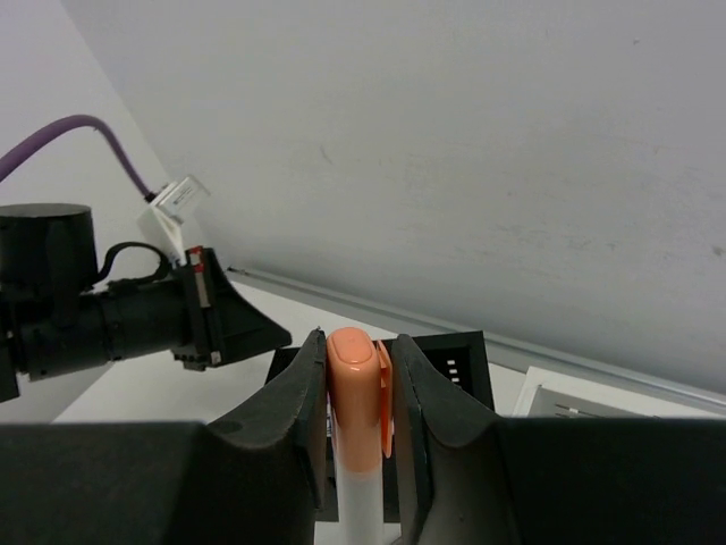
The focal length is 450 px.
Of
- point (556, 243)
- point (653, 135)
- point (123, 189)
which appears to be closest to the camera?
point (653, 135)

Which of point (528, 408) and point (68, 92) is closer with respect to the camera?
point (528, 408)

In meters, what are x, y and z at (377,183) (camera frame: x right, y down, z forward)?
(0.007, -0.110, 0.519)

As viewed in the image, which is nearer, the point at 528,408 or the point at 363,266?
the point at 528,408

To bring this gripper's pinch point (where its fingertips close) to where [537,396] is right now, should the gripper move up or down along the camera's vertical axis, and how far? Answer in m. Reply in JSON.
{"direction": "down", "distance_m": 0.063}

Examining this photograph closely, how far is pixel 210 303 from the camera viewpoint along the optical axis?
0.363 meters

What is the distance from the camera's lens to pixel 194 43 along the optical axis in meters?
0.531

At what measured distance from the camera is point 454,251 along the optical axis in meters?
0.522

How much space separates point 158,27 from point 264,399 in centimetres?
61.6

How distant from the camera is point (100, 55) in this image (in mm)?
652

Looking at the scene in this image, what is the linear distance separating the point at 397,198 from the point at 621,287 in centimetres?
25.0

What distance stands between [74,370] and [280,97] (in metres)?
0.355

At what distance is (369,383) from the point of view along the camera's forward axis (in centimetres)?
12.0

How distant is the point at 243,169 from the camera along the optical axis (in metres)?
0.649

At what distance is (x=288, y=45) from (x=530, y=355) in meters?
0.428

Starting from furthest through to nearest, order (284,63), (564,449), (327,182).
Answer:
(327,182)
(284,63)
(564,449)

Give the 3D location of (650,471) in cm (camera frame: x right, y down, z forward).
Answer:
(2.0, 1.4, 3.2)

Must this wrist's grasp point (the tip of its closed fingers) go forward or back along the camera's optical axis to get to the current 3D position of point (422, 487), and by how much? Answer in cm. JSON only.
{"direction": "back", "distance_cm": 7.4}

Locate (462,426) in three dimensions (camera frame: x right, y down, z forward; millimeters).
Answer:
(15, 24, 74)

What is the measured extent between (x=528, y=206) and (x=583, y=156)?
7.3 cm

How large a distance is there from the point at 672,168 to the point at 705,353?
0.657 feet

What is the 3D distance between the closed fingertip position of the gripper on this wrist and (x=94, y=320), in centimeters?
25.2

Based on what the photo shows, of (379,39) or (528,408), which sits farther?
(379,39)

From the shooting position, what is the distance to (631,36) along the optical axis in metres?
0.296

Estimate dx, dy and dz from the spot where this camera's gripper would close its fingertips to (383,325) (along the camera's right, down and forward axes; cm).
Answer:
(2.0, 4.2, 45.2)

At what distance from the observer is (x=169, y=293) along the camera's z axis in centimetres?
35.0

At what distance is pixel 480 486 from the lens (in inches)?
1.85
